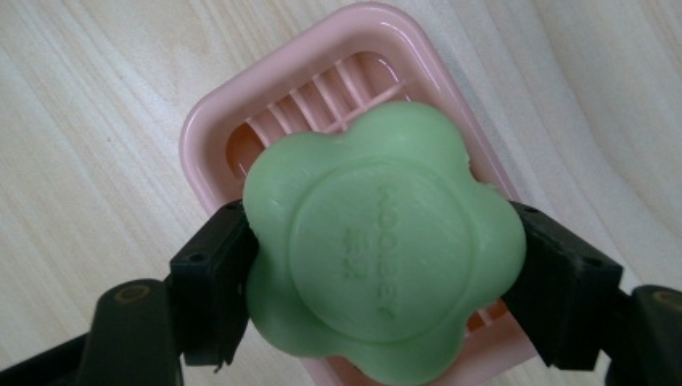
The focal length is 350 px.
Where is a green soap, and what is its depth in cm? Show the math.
Location: (391, 238)
Edge pixels: (292, 136), (450, 362)
Size in pixels = √((450 - 292)² + (362 - 136)²) = 276 px
Physical size ≈ 5.9 cm
Depth = focal length · physical size / size in pixels = 350 · 5.9 / 276 = 7.5 cm
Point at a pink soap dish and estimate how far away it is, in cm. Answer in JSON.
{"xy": [361, 61], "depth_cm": 11.7}
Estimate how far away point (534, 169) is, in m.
0.132
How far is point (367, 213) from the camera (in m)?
0.069
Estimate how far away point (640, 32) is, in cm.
12.3
